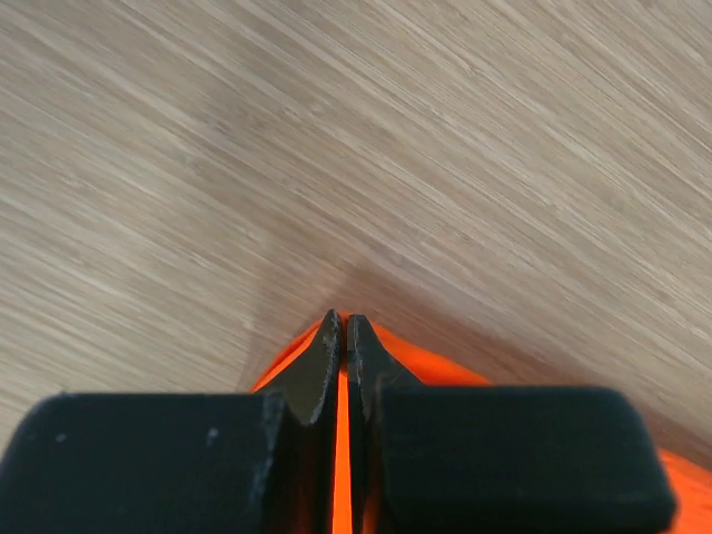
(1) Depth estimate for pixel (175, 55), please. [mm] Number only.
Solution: 204
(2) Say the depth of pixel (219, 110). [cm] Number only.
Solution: 21.0
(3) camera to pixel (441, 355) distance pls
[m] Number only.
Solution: 0.247
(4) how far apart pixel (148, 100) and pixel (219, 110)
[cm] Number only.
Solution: 3.3
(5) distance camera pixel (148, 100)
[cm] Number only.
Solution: 20.6
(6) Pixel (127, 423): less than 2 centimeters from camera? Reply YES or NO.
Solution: NO
